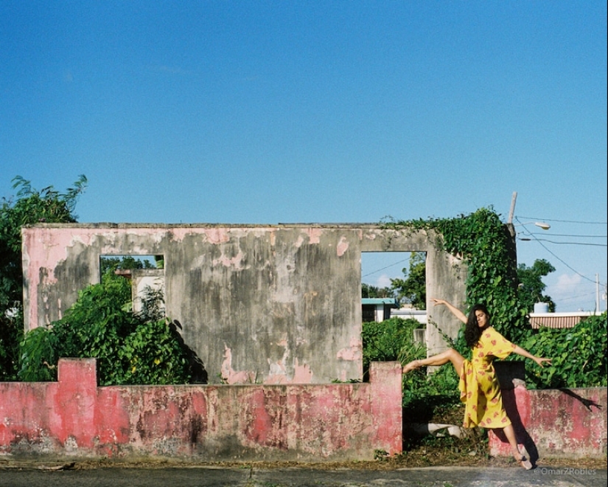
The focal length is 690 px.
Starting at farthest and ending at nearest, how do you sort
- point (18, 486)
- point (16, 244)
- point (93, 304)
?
point (16, 244), point (93, 304), point (18, 486)

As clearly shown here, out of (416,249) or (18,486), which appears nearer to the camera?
(18,486)

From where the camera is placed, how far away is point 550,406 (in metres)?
7.52

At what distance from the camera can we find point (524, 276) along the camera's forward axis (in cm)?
4219

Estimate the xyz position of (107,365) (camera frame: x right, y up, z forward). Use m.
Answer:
(-2.65, -1.64, 9.24)

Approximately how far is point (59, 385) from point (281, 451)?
2534 millimetres

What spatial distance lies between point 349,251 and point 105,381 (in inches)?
177

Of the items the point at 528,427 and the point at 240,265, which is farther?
the point at 240,265

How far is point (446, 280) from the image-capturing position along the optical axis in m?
11.6

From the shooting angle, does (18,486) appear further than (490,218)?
No

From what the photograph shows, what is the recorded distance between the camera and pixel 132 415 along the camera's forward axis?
24.6 ft

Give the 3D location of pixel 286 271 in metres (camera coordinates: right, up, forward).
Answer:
(-0.29, -0.47, 11.35)

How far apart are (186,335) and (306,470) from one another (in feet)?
14.8

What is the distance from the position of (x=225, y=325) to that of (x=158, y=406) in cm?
378

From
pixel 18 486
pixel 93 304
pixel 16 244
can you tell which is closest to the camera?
pixel 18 486

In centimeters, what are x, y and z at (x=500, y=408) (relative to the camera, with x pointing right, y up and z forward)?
(204, -172, 715)

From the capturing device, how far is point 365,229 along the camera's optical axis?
1149cm

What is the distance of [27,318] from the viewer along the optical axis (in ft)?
37.1

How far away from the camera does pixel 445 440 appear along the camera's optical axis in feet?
25.9

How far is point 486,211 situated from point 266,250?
3711mm

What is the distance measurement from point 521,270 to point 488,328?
129 ft

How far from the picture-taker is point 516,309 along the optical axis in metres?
11.1

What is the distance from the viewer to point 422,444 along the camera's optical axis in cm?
784
